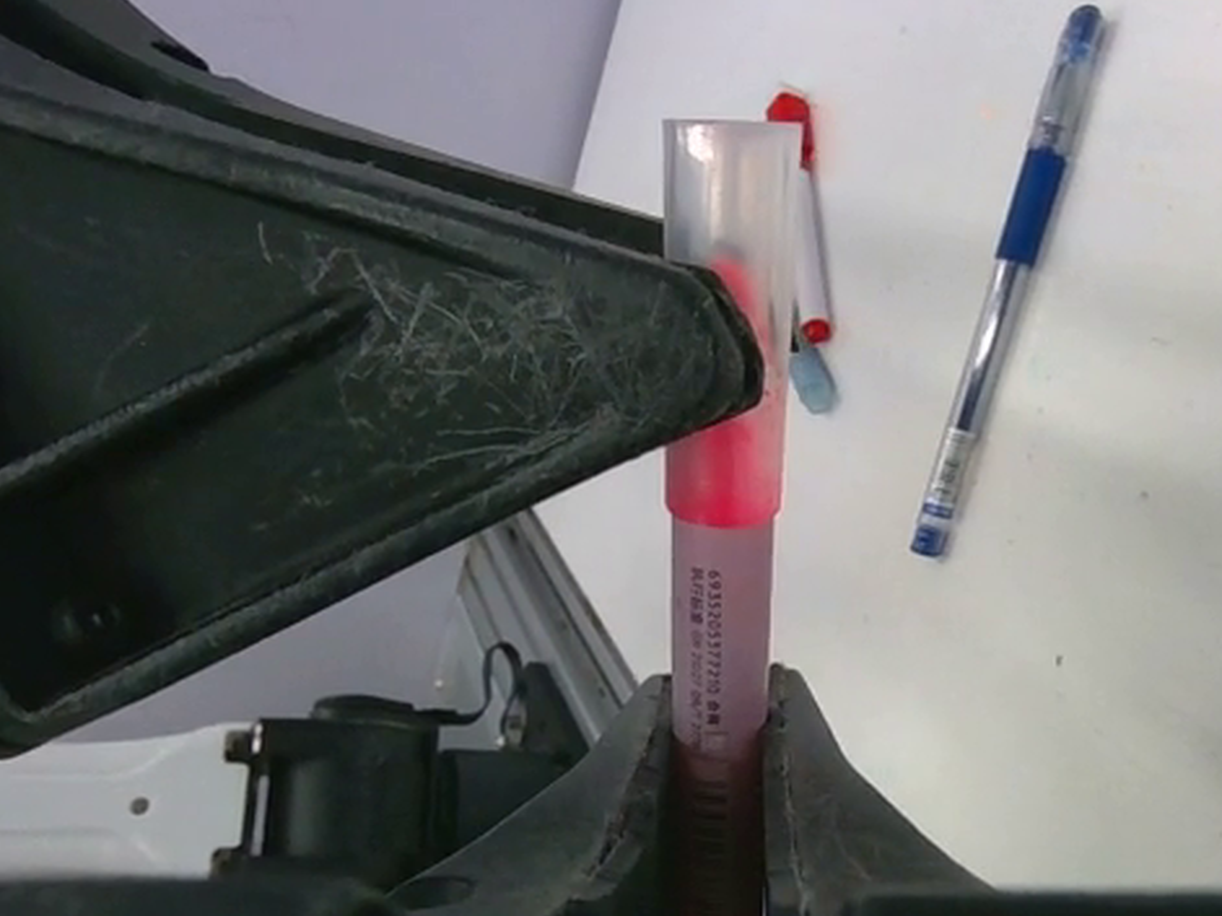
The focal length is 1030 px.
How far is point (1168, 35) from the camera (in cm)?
24.2
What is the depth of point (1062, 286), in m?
0.264
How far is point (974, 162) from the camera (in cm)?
30.1
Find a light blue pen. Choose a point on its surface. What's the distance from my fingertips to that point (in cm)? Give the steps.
Where the fingertips would meet: at (726, 695), depth: about 14.9 cm
Light blue pen: at (1078, 48), depth: about 25.8 cm
Ahead = object depth - fingertip depth = 25.8 - 14.9 = 10.9 cm
Right of the fingertips: about 8.5 cm
Down from the fingertips: about -15.0 cm
Total distance = sqrt(ahead^2 + right^2 + down^2) = sqrt(10.9^2 + 8.5^2 + (-15.0)^2) = 20.4 cm
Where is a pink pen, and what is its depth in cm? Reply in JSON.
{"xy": [732, 172], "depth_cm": 8.9}
